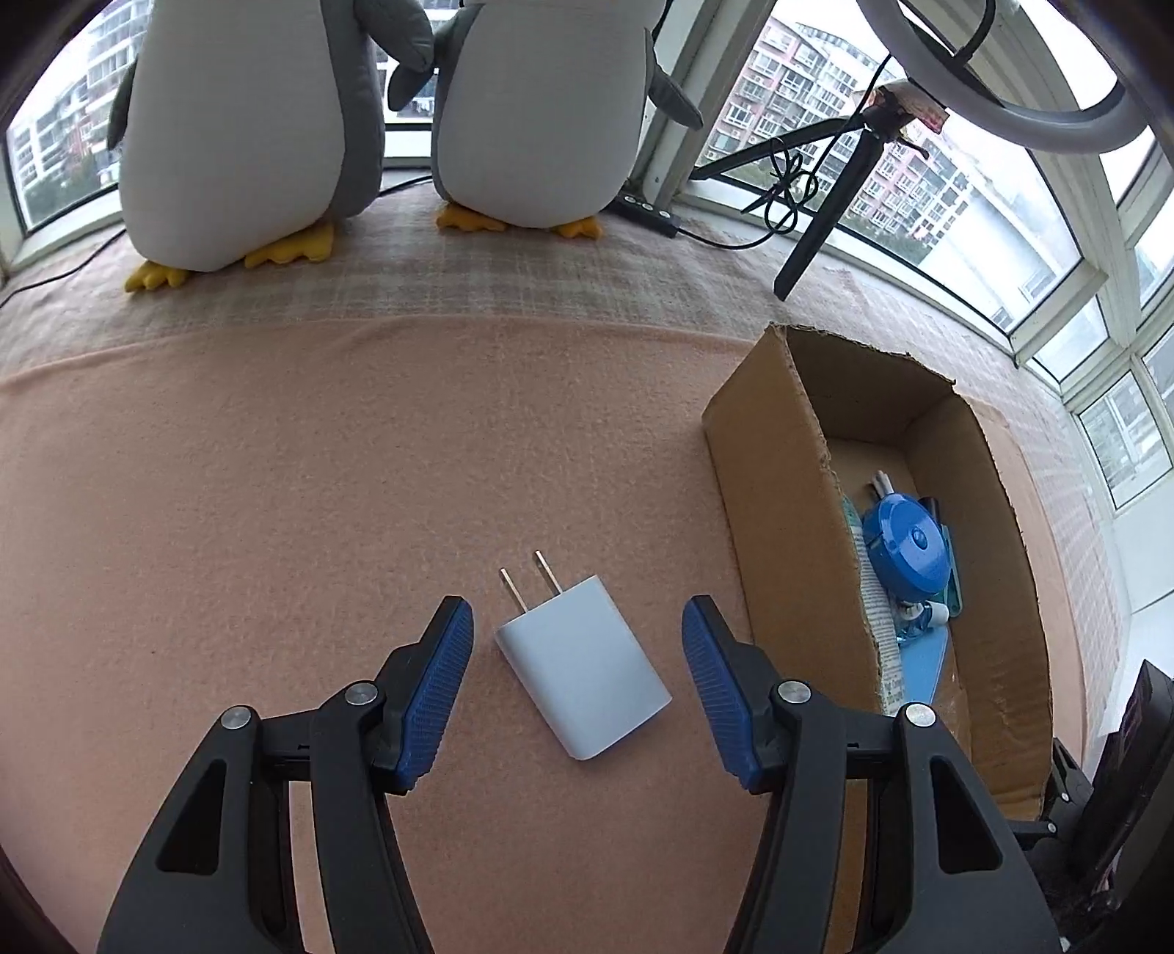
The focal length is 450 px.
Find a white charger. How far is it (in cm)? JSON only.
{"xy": [572, 650], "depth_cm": 12.2}
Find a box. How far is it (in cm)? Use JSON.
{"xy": [780, 448], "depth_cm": 14.3}
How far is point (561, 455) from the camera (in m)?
0.174
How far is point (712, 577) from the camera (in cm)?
16.6
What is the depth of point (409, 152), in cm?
24.2
